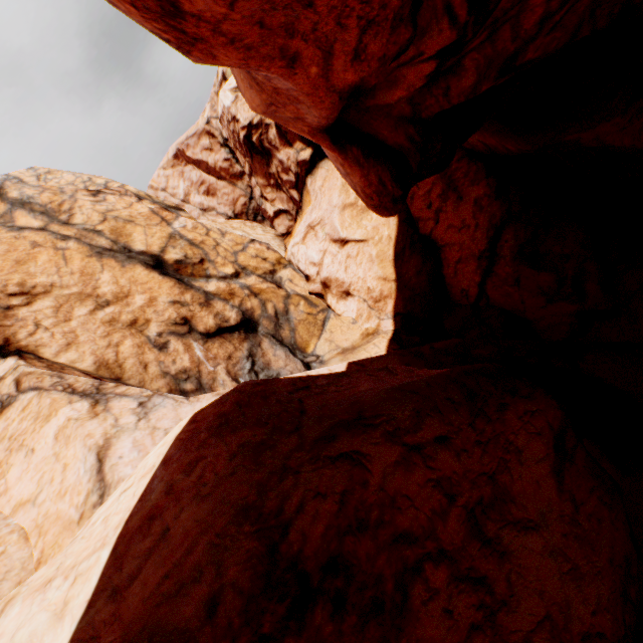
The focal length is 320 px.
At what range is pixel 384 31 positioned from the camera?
3436mm

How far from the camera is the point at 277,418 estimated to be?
1813 millimetres

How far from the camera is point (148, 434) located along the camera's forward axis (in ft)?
25.7

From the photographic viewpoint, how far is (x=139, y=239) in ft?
52.4

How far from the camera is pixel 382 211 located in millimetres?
8797

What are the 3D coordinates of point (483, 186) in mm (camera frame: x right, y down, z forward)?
(6612, -5507, 13102)

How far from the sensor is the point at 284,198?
874 inches

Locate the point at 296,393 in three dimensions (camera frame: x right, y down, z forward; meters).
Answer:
(-0.17, 0.49, 2.20)

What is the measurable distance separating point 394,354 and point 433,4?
523cm

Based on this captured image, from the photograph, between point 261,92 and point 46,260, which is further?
point 46,260

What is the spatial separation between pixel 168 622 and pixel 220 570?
25 cm

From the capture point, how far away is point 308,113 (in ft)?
17.5

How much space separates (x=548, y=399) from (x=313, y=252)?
17.0 meters

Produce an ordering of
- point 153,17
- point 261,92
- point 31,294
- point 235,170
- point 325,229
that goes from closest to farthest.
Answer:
point 153,17 < point 261,92 < point 31,294 < point 325,229 < point 235,170

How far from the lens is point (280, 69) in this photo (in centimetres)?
365

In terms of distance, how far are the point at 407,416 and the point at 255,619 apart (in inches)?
43.7

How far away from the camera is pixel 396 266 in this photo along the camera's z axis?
16.5 metres

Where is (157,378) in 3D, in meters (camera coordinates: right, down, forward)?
(-6.47, 2.23, 12.66)

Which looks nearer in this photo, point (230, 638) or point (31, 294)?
point (230, 638)

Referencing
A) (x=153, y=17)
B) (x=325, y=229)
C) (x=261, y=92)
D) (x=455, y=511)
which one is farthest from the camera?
(x=325, y=229)

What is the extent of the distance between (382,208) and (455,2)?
5.21m

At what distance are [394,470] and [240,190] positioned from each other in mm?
33598

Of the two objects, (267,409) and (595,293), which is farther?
(595,293)
